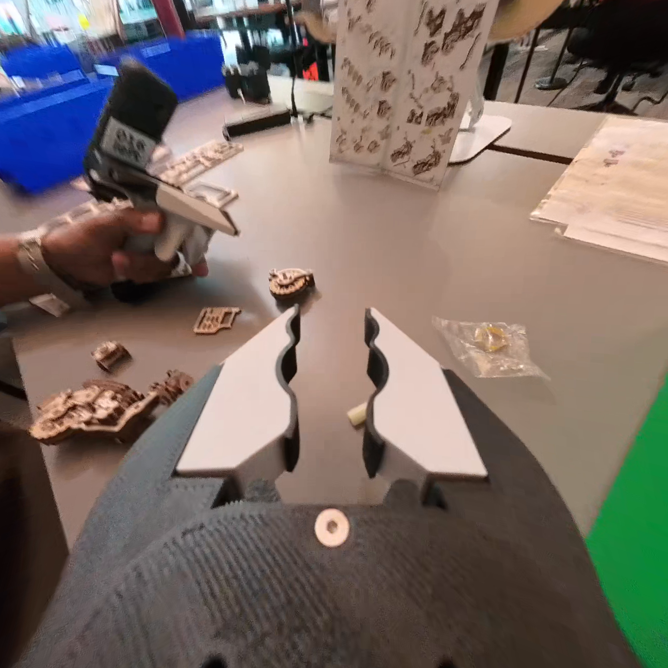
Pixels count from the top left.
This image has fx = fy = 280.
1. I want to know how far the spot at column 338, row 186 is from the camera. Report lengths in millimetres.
The spot at column 338, row 186 sits about 385 mm away.
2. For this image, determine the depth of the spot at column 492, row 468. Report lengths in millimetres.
Around 64 mm.
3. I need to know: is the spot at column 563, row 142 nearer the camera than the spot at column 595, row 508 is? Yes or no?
No.
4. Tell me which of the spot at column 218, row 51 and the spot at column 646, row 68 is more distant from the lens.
I think the spot at column 646, row 68.
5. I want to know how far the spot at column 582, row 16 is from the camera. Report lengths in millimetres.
Estimated at 1375 mm.
